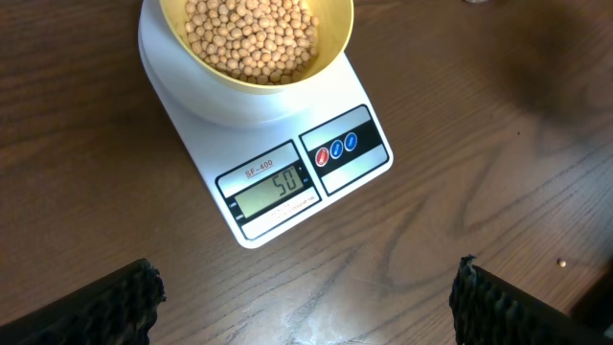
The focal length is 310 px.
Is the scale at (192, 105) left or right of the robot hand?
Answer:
Easy: left.
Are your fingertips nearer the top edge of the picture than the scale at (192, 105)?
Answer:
No.
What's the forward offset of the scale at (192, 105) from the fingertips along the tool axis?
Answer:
Looks like 0.144 metres.
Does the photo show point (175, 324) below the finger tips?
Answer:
Yes.
